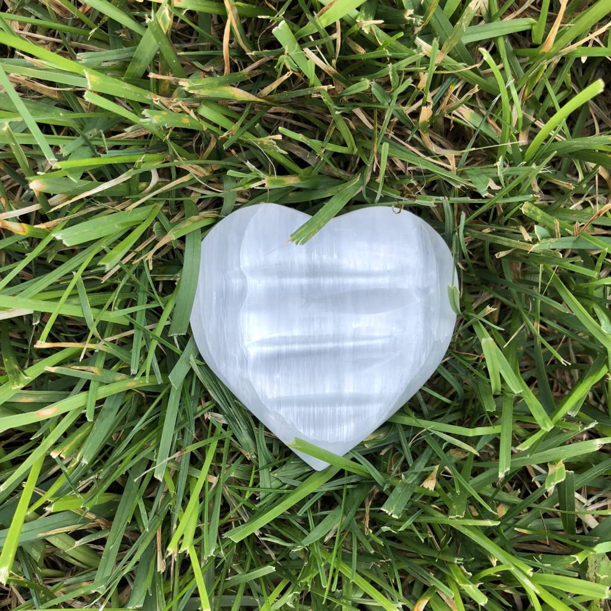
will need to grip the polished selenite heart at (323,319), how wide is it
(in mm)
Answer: Approximately 68 millimeters.
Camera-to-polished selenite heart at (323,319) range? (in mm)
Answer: Somewhere near 225 millimeters.
